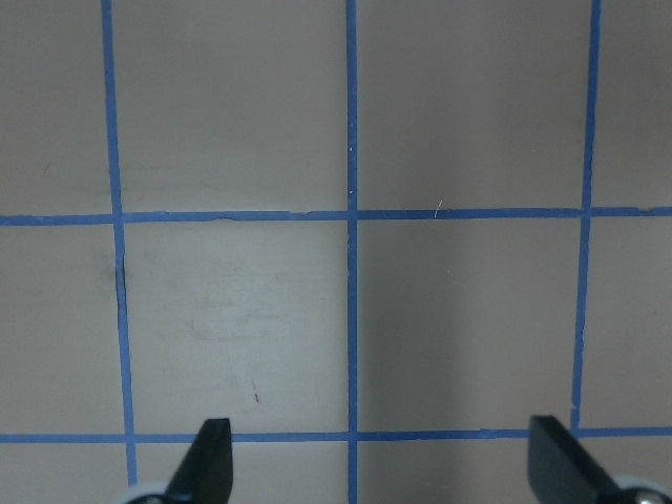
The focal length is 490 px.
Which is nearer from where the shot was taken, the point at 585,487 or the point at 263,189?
the point at 585,487

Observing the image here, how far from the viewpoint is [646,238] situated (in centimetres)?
50.5

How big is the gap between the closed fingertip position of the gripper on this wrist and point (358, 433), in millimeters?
391

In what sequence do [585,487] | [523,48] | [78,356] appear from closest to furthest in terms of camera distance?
[585,487], [523,48], [78,356]

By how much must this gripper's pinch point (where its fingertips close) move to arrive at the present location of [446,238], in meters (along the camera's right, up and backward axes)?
(0.098, 0.071, -0.343)

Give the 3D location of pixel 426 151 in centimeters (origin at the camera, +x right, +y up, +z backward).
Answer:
(8.8, 10.1, -49.4)

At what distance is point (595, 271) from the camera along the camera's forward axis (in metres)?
0.508

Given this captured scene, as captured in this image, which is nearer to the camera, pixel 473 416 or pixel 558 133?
pixel 558 133

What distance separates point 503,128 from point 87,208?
43.2 cm

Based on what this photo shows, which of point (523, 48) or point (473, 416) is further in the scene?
point (473, 416)

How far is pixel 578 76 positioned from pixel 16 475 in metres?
0.730

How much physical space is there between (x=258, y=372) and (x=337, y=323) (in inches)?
3.90

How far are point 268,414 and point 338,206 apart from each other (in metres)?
0.236

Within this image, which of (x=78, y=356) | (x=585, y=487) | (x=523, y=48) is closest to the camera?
(x=585, y=487)

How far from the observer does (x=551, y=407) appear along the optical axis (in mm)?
524

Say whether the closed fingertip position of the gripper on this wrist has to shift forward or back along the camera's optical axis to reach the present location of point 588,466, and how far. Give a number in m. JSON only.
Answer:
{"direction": "back", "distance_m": 0.045}

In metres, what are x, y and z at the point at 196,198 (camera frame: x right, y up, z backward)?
(-0.147, 0.054, -0.498)

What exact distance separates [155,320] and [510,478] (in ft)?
1.380

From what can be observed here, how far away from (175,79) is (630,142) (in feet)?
1.523

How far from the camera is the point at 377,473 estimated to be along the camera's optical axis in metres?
0.531

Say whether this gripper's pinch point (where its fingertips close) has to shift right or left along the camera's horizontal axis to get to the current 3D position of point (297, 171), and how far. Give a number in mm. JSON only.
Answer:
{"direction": "left", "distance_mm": 56}

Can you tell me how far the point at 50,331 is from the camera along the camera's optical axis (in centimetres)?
51.1

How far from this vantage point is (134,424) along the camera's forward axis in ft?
1.716

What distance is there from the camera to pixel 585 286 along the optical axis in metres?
0.510

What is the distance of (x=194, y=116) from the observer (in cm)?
48.9

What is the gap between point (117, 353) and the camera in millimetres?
514

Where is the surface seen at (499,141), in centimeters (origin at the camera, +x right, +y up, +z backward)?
(16.1, 11.2, -49.3)
